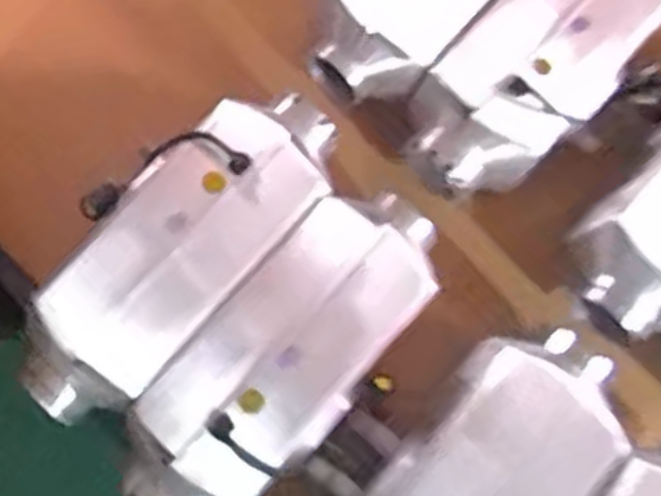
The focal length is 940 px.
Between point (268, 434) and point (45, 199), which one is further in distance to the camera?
point (45, 199)

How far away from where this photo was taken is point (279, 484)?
893mm

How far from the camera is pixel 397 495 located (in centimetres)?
88.4

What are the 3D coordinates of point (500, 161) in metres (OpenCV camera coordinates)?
(0.164, -0.087, 0.949)

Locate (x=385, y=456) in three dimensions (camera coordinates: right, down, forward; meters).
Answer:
(0.047, 0.191, 0.903)

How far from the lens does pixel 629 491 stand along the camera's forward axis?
89.9cm

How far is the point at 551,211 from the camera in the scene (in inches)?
40.56

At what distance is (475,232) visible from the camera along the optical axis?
3.416 ft

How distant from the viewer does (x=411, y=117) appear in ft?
3.169

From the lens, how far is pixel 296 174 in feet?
2.974

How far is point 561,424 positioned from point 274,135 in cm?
38.3

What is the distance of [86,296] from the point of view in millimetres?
863

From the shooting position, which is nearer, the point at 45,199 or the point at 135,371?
the point at 135,371

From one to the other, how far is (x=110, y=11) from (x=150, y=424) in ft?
1.681

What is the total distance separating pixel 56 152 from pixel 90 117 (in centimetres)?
5.7

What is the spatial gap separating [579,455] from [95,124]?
1.926ft

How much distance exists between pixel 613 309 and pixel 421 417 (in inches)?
8.19

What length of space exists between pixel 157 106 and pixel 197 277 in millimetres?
243

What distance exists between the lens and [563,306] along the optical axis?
1.011 m

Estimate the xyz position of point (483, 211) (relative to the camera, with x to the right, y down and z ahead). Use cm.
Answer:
(16.3, -4.1, 104.7)
